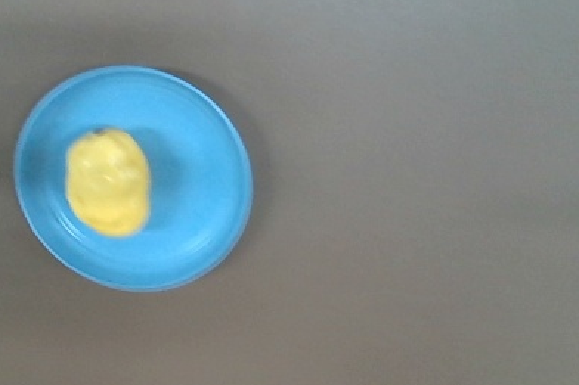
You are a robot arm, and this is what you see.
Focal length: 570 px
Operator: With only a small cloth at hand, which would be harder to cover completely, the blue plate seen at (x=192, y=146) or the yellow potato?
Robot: the blue plate
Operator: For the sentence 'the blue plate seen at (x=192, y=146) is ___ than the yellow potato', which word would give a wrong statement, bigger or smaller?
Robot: smaller
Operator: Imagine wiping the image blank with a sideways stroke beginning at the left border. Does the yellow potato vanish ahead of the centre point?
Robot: yes
